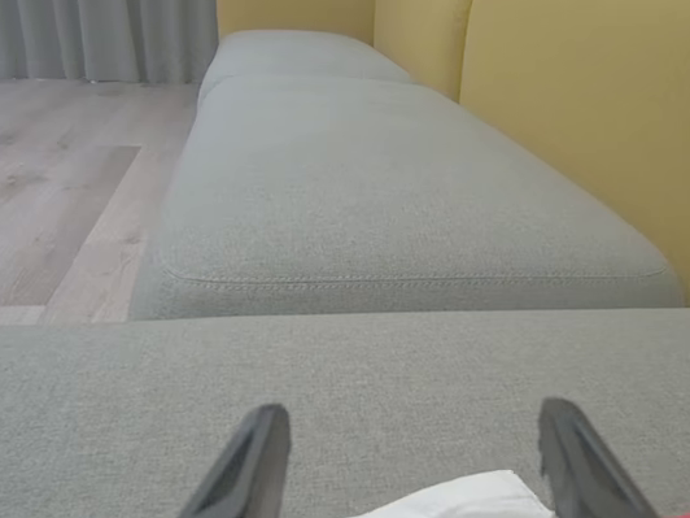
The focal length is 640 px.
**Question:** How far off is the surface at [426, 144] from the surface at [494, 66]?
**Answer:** 0.55 meters

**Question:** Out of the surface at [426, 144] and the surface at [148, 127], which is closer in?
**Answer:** The surface at [426, 144]

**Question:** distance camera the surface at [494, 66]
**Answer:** 1.36 meters

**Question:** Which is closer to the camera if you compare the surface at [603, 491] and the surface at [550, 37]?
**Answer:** The surface at [603, 491]

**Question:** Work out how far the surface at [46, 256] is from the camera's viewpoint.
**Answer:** 1.45 meters

